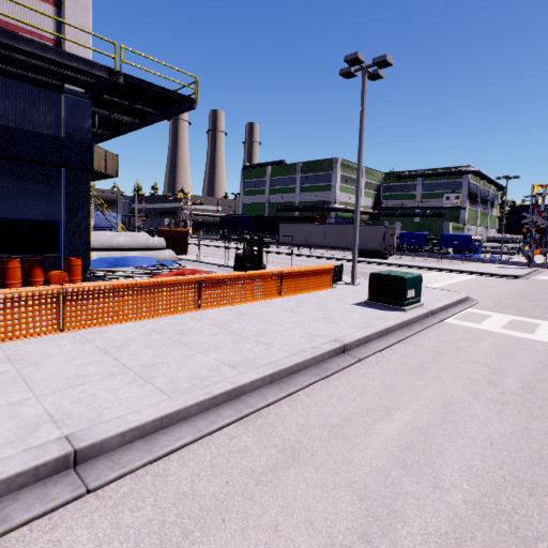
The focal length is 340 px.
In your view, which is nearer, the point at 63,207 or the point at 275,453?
the point at 275,453

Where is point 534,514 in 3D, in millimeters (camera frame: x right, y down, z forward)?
(2538, 2314, 3274)

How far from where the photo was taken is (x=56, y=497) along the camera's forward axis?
3.48 m

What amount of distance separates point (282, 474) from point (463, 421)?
2.86m

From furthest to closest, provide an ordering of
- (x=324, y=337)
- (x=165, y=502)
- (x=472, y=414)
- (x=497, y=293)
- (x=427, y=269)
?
1. (x=427, y=269)
2. (x=497, y=293)
3. (x=324, y=337)
4. (x=472, y=414)
5. (x=165, y=502)

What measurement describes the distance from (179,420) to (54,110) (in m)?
14.4

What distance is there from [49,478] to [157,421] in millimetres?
1117

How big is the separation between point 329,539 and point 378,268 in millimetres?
25399

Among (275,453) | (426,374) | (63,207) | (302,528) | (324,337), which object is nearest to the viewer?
(302,528)

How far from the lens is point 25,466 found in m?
3.57

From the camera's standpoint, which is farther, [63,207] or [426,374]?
[63,207]

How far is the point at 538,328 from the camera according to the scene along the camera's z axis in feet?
33.0

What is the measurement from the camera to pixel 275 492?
359cm

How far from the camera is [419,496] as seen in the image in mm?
3520

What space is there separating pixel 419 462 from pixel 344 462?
884mm

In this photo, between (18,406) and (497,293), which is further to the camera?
(497,293)

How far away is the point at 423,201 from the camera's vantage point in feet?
189

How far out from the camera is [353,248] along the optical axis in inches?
618

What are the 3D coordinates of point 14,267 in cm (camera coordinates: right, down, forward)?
(-906, -32, 1286)

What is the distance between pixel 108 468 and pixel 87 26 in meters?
16.8

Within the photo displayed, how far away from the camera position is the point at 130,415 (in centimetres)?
445

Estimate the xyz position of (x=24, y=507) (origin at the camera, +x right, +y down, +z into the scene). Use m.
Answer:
(-2.19, 2.05, 3.36)

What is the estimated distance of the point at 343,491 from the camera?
359cm
